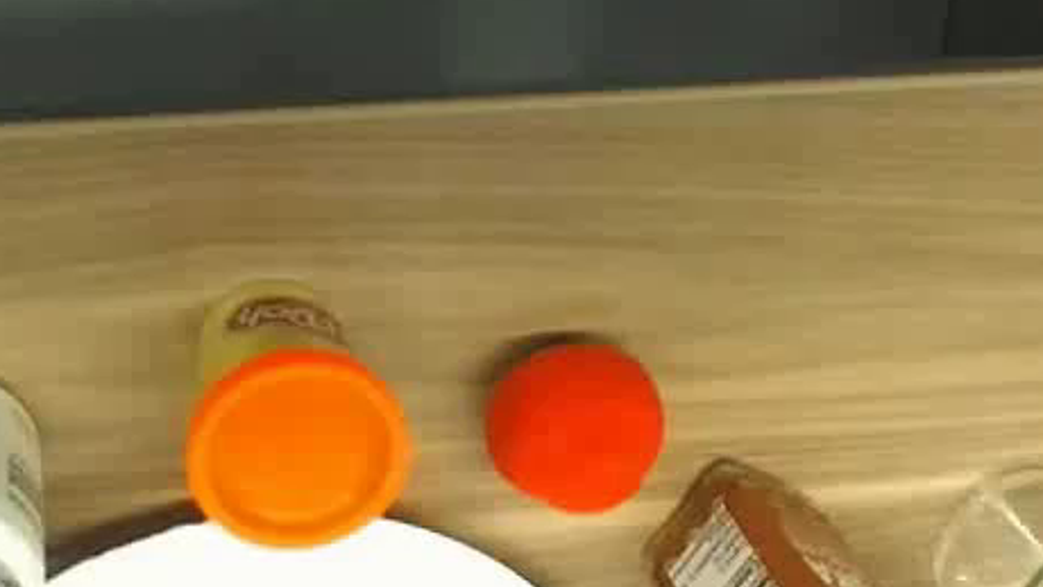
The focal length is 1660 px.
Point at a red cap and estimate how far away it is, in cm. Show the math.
Position in the image: (574, 404)
Edge pixels: (486, 427), (663, 427)
Apparent size = 663 - 486 = 177 px
Physical size ~ 4.5 cm
Distance from the camera = focal length * physical size / apparent size = 1660 * 4.5 / 177 = 42.2 cm
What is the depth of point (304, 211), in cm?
40.8
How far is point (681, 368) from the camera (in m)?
0.456
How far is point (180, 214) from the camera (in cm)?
40.0
